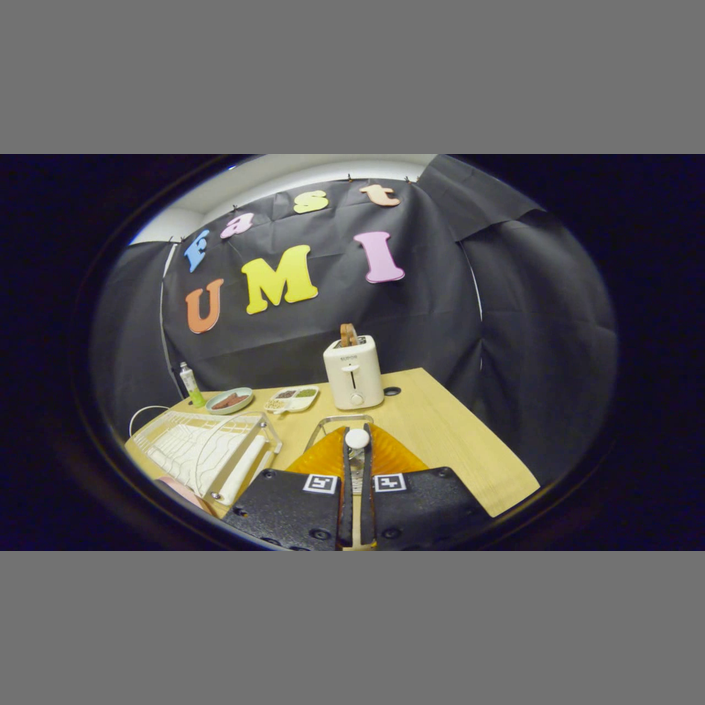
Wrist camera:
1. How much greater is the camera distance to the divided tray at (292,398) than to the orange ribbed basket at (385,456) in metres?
It's 0.405 m deeper.
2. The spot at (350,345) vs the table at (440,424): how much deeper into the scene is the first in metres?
My estimate is 0.181 m.
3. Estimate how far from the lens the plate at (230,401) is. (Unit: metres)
I'd say 0.508 m.
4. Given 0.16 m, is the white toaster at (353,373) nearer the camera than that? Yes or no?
no
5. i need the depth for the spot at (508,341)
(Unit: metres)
Roughly 0.527 m from the viewpoint.
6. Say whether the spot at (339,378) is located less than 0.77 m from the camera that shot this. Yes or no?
yes
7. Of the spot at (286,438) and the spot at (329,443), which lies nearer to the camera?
The spot at (329,443).
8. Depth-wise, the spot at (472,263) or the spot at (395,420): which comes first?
The spot at (395,420), by the look of it.
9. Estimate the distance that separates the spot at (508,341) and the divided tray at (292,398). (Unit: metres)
Best guess: 0.845 m.
